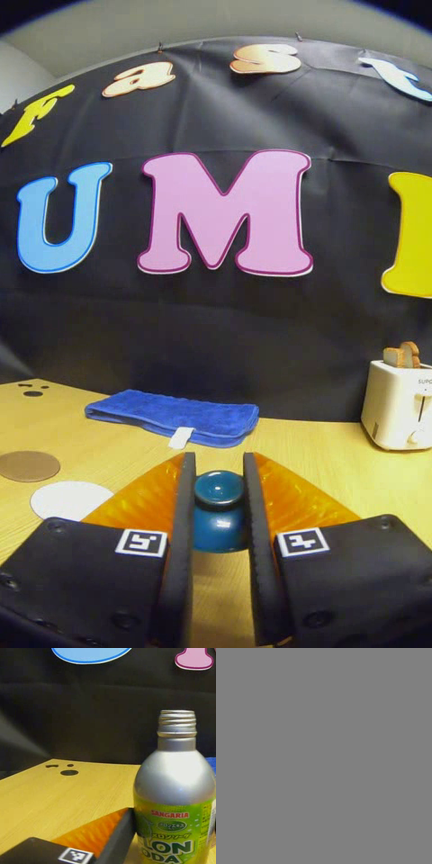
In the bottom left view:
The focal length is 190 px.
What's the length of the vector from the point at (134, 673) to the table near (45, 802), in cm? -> 43.0 cm
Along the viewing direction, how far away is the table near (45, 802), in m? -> 0.369 m
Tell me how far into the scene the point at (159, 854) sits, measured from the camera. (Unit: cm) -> 12.4 cm
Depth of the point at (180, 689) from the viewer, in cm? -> 46.3 cm
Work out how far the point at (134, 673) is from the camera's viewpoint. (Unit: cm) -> 48.0 cm
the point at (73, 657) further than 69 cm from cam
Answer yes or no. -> no
